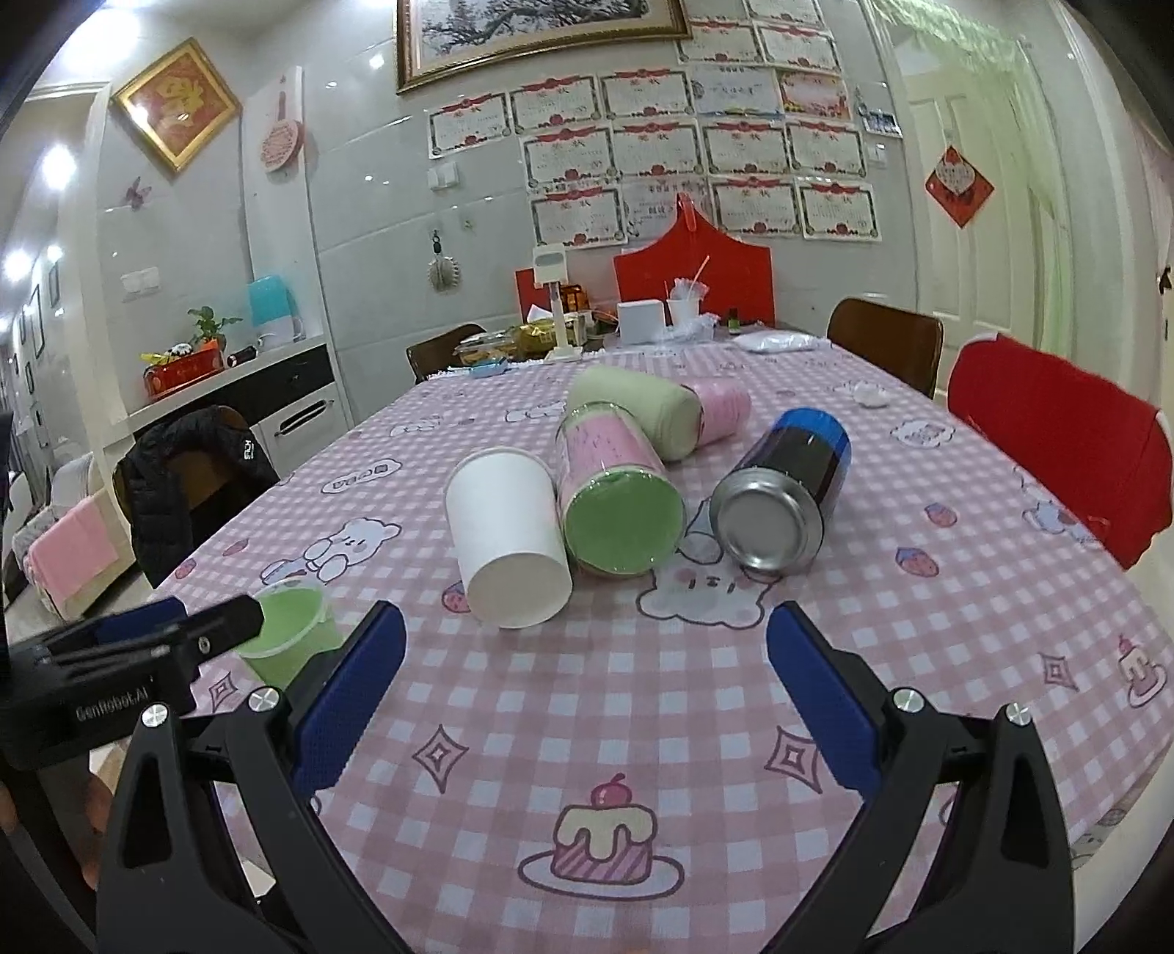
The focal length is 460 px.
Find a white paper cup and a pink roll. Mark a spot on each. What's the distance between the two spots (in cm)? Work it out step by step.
White paper cup: pixel (509, 539), depth ~ 20.7 cm
Pink roll: pixel (723, 410), depth ~ 37.9 cm
Offset in the image plane ~ 17.9 cm
Depth offset = 37.9 - 20.7 = 17.2 cm
Total distance = sqrt(offset in the image plane**2 + depth offset**2) = sqrt(17.9**2 + 17.2**2) = 24.8 cm
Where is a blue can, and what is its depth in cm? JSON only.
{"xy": [789, 492], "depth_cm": 20.2}
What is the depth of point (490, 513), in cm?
22.5
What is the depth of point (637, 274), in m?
1.064
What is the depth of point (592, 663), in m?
0.198
